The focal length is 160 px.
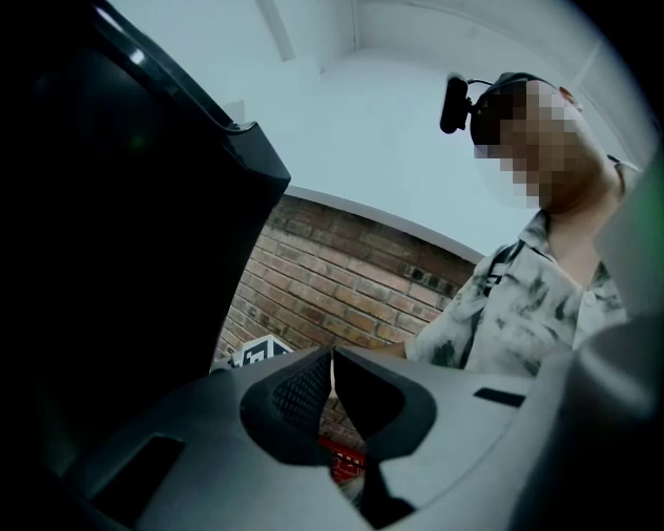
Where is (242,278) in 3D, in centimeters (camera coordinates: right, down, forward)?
(-39.9, 5.9, 64.9)

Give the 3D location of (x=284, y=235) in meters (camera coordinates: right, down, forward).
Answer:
(-0.202, -0.127, 0.649)

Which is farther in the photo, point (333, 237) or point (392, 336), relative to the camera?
point (333, 237)

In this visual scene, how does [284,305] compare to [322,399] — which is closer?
[322,399]

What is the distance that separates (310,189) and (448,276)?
0.586 metres

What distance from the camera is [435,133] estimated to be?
454 mm

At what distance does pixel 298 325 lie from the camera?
0.579 meters

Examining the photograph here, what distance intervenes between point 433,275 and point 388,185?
35.9 cm

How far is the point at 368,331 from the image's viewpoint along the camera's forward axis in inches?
21.20

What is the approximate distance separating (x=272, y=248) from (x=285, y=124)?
590 mm

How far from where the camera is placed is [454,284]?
0.509 meters

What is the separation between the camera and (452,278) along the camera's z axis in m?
0.513

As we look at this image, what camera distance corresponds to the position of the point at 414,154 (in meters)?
0.454

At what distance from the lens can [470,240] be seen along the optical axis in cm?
38.9

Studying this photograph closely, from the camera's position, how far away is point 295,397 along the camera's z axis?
0.065 metres

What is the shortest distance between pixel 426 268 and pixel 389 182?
0.331 m

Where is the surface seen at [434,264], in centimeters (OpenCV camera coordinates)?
(38.1, -0.2, 53.2)

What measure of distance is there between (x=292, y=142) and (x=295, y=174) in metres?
0.189

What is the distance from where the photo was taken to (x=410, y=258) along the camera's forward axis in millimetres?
552

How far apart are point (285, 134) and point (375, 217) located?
0.542m

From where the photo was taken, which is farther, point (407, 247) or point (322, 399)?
point (407, 247)
